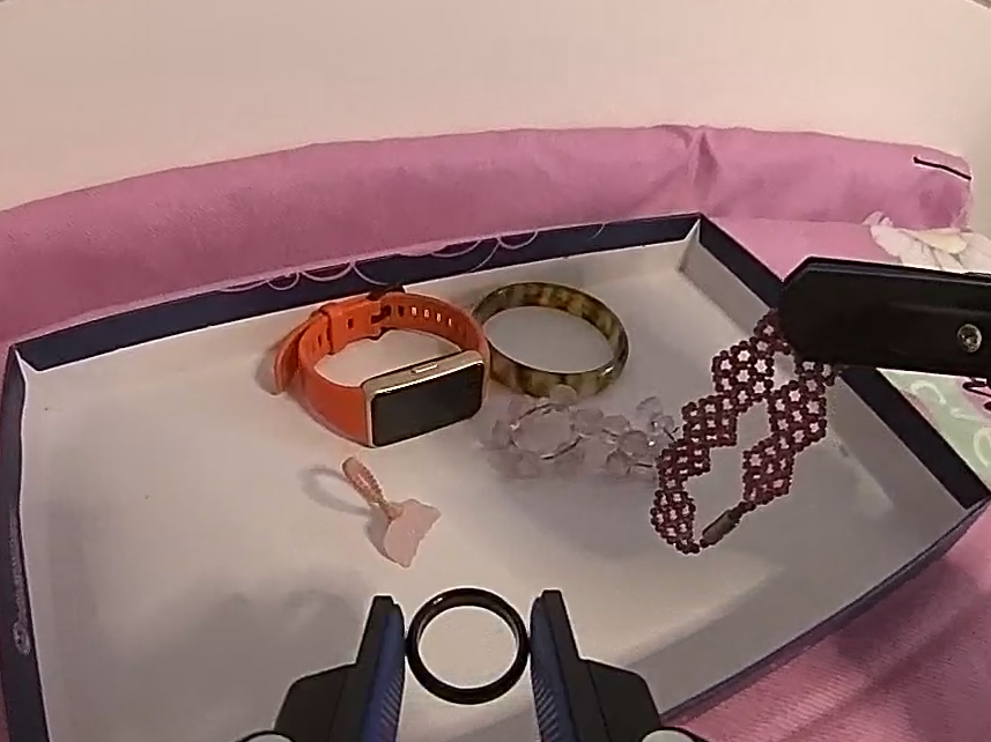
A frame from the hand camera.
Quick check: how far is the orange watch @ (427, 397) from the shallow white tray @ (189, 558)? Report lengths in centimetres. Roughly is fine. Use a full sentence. Going straight from the orange watch @ (427, 397) to the shallow white tray @ (189, 558) covers 9 cm.
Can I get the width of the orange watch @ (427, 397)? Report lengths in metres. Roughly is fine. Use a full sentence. Side to side, the width of the orange watch @ (427, 397) is about 0.07 m.
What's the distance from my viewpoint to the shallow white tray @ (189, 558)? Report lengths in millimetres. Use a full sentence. The shallow white tray @ (189, 558) lies at roughly 192 mm from the camera.
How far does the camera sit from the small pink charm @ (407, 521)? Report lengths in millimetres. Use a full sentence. The small pink charm @ (407, 521) appears at a camera distance of 207 mm.
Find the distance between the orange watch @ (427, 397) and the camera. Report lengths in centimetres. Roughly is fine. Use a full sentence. From where the picture was taken, the orange watch @ (427, 397) is about 22 cm away.
